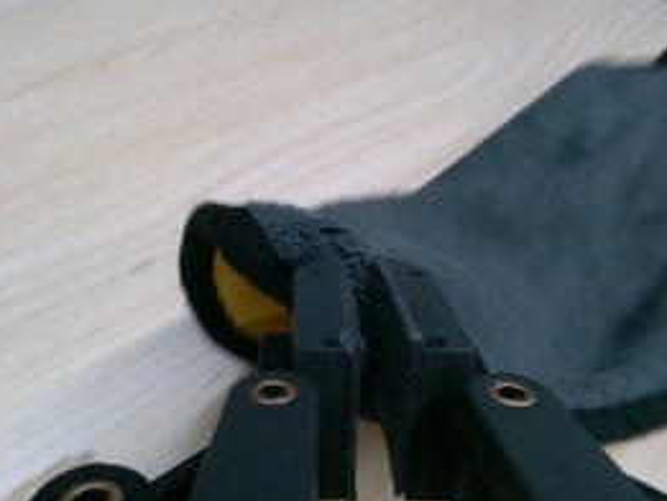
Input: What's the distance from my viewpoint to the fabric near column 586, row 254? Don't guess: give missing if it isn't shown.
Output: around 0.254 m
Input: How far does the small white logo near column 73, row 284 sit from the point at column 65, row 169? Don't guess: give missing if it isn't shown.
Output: missing
